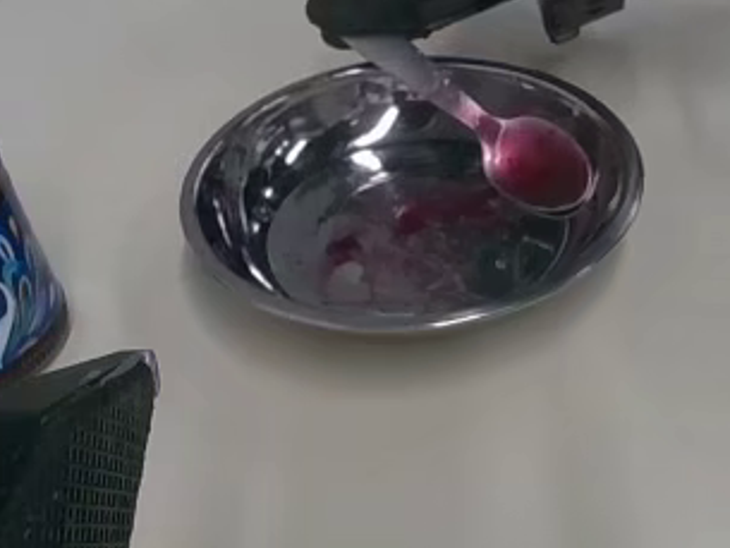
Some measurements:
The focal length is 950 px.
### So which is further, point (314, 360) or point (580, 82)?
That would be point (580, 82).

### how much behind point (27, 240) is point (324, 116)
About 2.6 inches further away.

### So is point (616, 463) further from the camera than 20 inches, would you say? Reply YES or NO.
NO.

